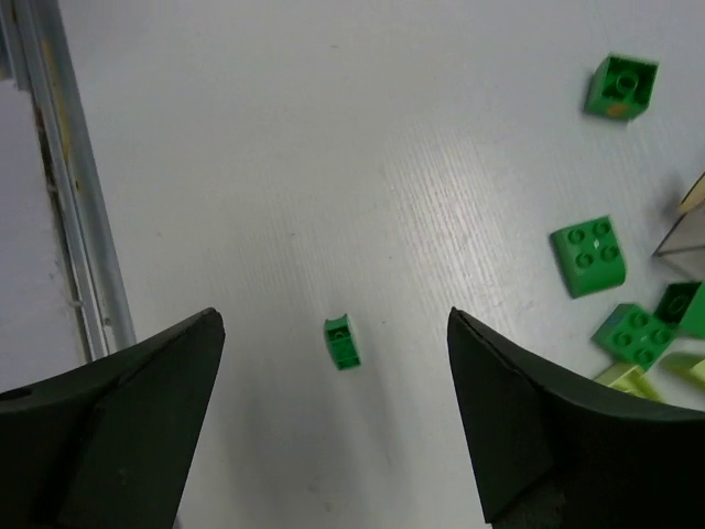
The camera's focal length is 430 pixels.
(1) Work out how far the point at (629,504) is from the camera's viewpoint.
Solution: about 0.058 m
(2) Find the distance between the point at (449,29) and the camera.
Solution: about 0.314 m
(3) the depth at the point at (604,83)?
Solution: about 0.279 m
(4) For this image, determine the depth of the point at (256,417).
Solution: about 0.306 m
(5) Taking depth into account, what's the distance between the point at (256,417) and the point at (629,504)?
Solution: about 0.279 m
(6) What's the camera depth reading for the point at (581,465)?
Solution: about 0.064 m
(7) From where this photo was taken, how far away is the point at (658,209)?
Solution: about 0.290 m
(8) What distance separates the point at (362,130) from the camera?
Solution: about 0.314 m
